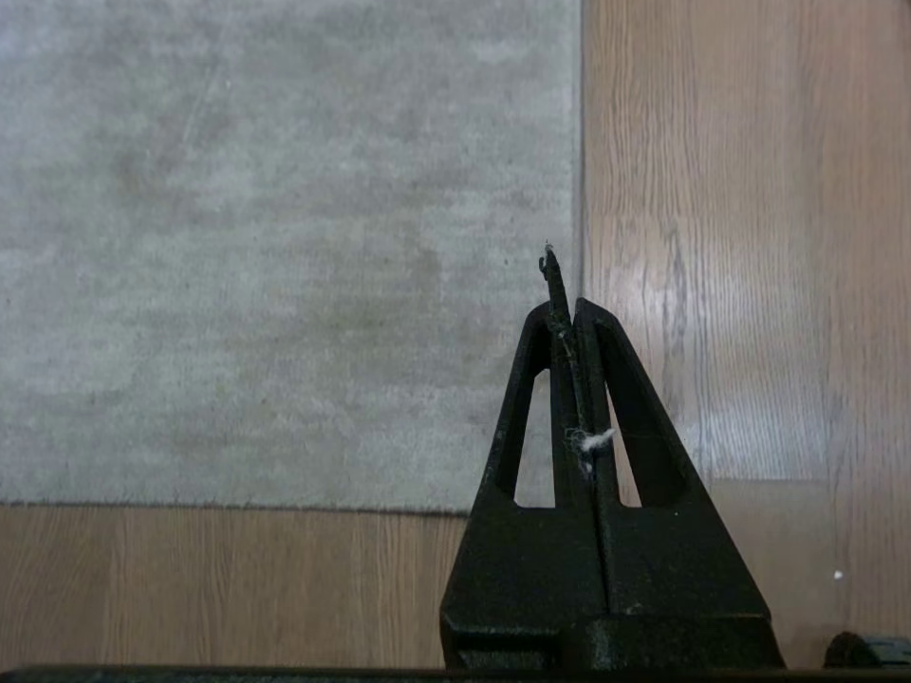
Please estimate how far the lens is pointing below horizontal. About 77 degrees
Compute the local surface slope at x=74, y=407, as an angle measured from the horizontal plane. About 5 degrees
